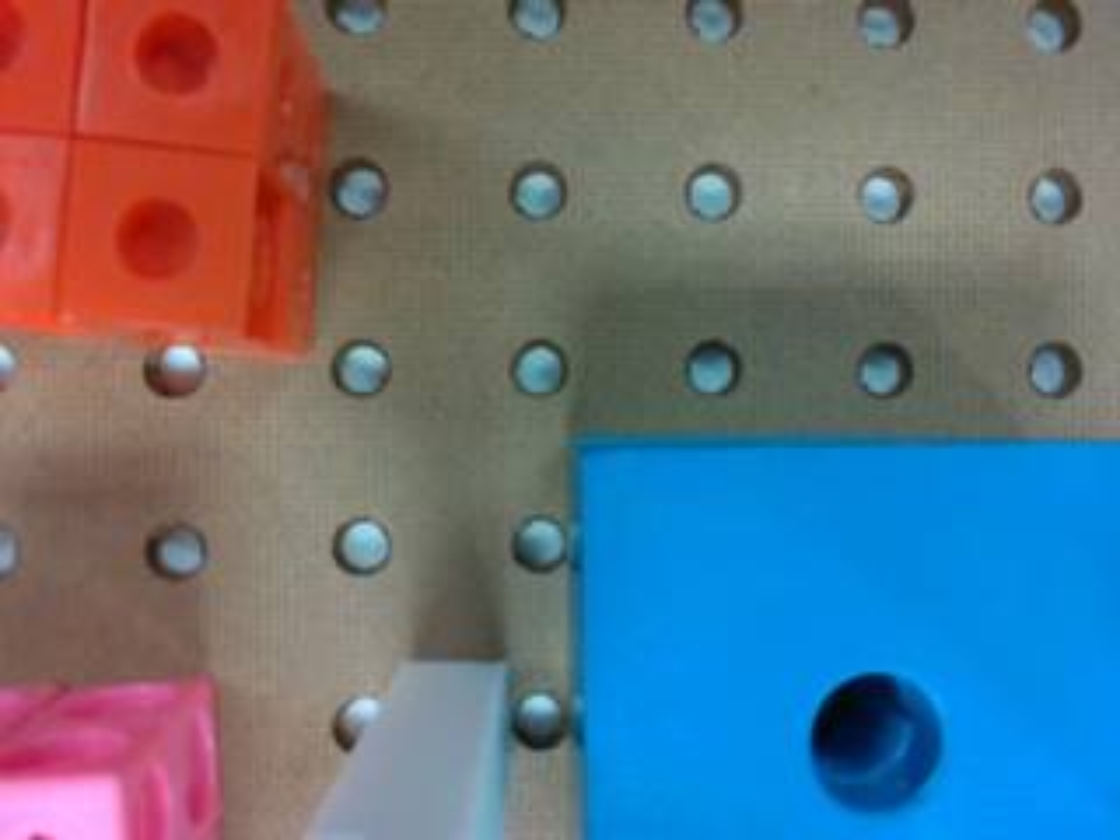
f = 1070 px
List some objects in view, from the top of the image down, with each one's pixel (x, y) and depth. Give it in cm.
orange cube block: [40, 40]; 11.1 cm
orange cube block: [243, 78]; 11.2 cm
orange cube block: [33, 169]; 11.1 cm
orange cube block: [162, 246]; 11.4 cm
blue block: [778, 638]; 12.6 cm
pink cube block: [138, 761]; 12.1 cm

